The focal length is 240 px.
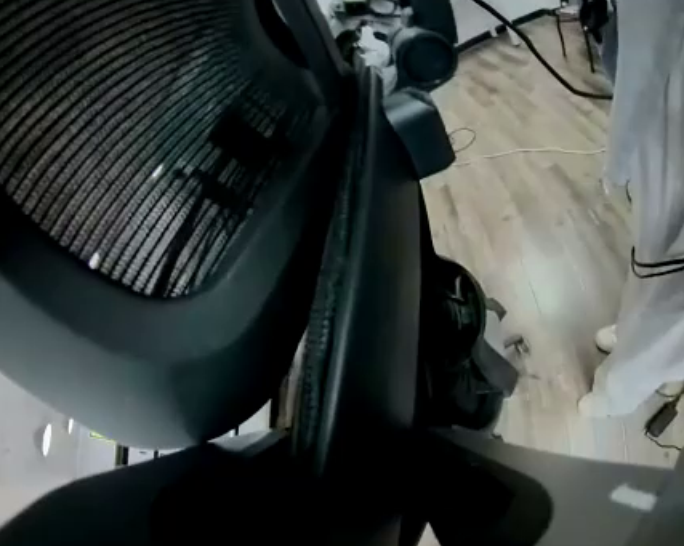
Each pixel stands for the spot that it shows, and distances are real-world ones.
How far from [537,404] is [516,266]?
0.576 m

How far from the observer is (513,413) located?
0.663m

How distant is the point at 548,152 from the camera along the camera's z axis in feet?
3.319

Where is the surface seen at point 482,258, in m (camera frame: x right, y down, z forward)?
(0.664, -0.083, 1.047)

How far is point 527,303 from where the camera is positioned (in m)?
0.816

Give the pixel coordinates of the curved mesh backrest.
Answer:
(84,111)

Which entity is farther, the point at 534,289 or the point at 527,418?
the point at 534,289

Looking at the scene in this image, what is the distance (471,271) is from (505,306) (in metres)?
0.242

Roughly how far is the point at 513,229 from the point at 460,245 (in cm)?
27.0

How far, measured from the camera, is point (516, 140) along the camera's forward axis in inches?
46.80

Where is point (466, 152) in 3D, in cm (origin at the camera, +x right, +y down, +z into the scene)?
(79.7, -80.8, 141.8)

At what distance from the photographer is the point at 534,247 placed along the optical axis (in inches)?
35.10

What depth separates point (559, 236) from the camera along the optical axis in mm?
828

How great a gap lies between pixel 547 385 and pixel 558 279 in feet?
1.387

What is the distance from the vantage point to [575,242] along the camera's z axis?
2.517ft

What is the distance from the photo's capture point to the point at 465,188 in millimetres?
1306
